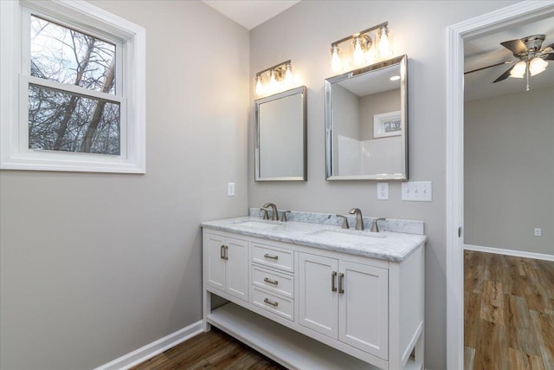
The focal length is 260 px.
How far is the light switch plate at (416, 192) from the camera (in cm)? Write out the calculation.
Endpoints: (401, 190), (432, 190)
True span ≈ 19.5 cm
Span in pixels = 432 - 401 = 31 px
Depth = focal length × true span / span in pixels = 260 × 19.5 / 31 = 163.5 cm
